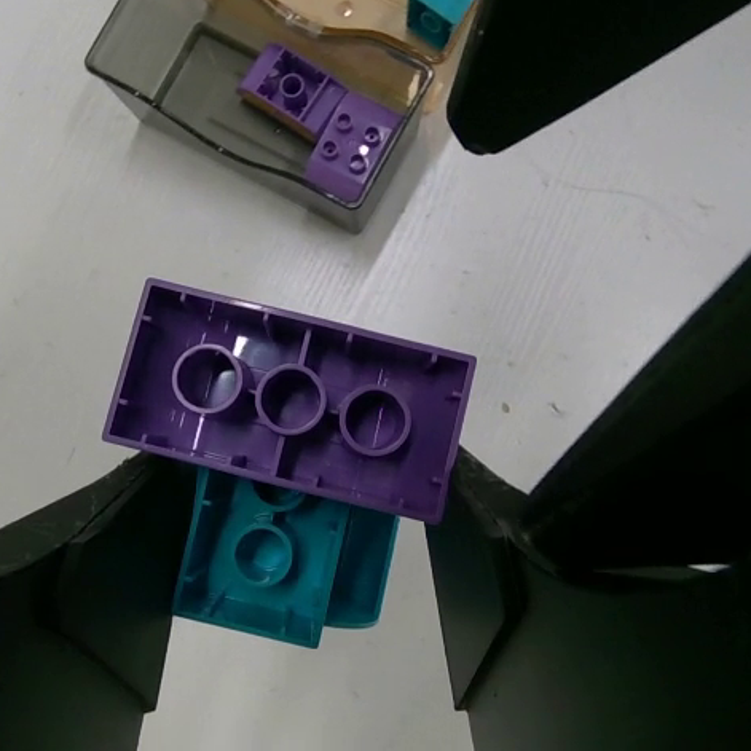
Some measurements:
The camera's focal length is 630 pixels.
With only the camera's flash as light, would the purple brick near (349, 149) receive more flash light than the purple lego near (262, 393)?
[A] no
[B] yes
A
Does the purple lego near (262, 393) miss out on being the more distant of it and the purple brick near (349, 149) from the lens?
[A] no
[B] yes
B
